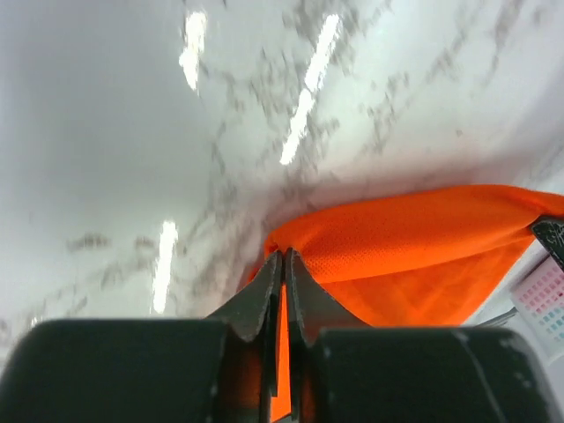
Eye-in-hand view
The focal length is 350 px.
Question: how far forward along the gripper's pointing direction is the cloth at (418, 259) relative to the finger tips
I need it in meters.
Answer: 0.018

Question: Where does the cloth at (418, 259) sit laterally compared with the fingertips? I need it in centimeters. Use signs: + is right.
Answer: +7.3

